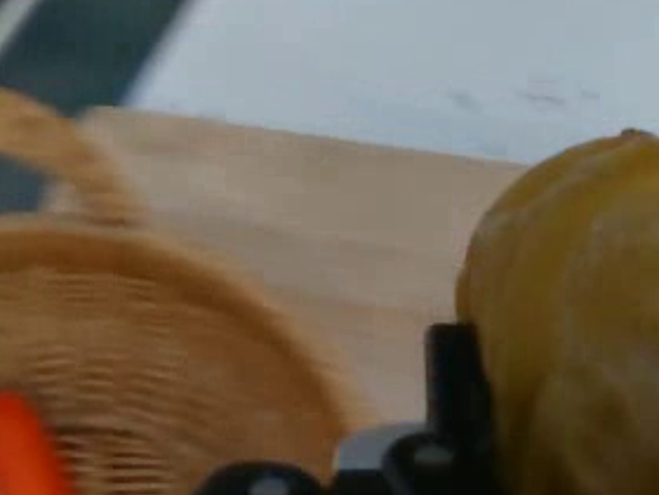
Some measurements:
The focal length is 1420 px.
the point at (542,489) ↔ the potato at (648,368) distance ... 1.8 centimeters.
